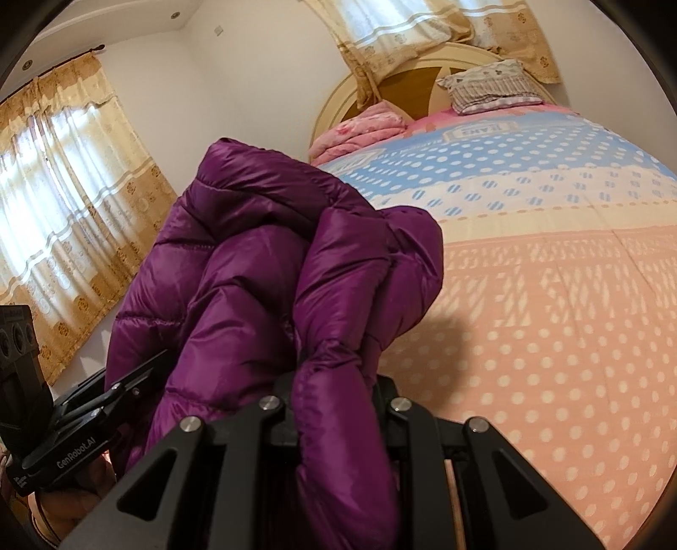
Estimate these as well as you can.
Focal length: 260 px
Q1. The surface at (477,323) is how far from the surface at (320,435)? Report lengths in cm. Number only.
A1. 18.9

Q2. The surface at (138,341) is how far from the surface at (364,80)? Report lengths in cm. Number only.
A2. 184.0

Q3. The surface at (321,102) is how far from the surface at (500,350)? Report lengths in cm. Number only.
A3. 201.9

Q4. the depth at the surface at (320,435)? Report lengths in cm. Number only.
A4. 6.8

Q5. Need the closer of the surface at (321,102) and the surface at (138,341) to the camera.
A5. surface at (138,341)

Q6. Can you tell how far the surface at (364,80) is from the camera? Report lengths in cm. Number only.
A6. 128.4

